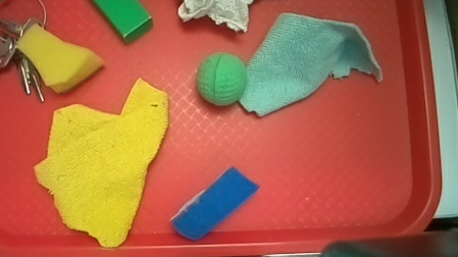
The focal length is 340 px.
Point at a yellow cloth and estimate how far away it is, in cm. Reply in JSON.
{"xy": [101, 161], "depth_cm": 27.1}
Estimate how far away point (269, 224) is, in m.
0.29
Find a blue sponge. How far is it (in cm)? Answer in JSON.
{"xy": [213, 202], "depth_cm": 27.0}
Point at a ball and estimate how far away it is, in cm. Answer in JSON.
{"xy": [221, 79], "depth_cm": 25.3}
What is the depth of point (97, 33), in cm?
29.2
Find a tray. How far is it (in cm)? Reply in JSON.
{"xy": [344, 189], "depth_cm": 28.9}
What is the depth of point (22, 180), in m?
0.28
